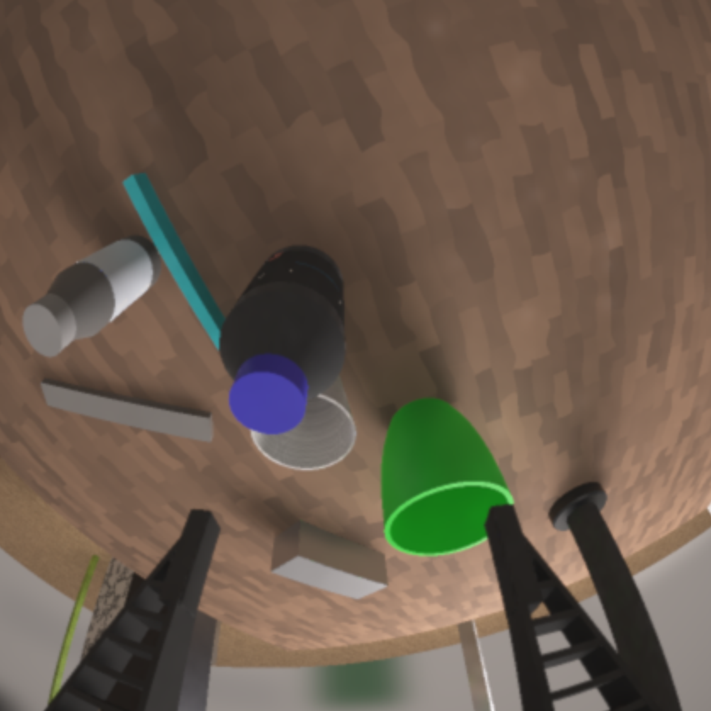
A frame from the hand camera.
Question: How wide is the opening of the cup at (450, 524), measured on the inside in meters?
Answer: 0.09

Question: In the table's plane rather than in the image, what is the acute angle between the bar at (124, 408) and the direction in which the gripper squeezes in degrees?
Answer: 16

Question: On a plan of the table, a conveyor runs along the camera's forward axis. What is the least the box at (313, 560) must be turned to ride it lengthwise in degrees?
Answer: 44

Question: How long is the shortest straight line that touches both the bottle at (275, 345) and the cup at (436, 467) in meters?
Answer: 0.09

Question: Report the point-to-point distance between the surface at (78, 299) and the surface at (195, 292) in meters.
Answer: 0.09

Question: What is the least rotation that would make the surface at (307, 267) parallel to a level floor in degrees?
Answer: 90

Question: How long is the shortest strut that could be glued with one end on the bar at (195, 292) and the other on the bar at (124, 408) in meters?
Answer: 0.06

